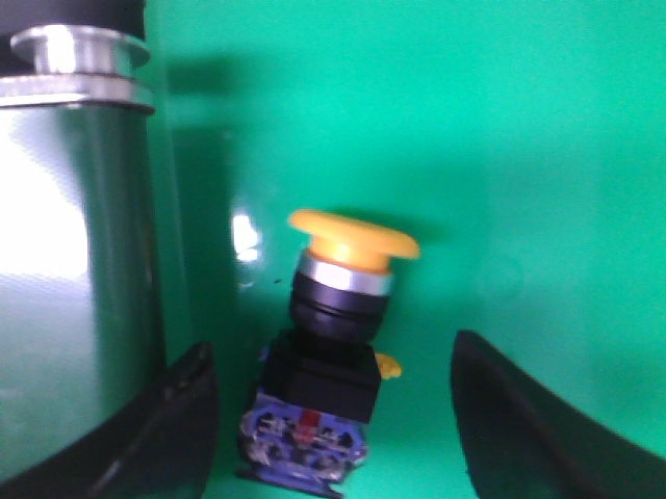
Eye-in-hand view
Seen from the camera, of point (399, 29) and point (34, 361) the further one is point (399, 29).
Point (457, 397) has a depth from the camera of 115 mm.
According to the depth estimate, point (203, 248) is 174 mm from the camera.
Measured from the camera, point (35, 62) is 108 mm away.
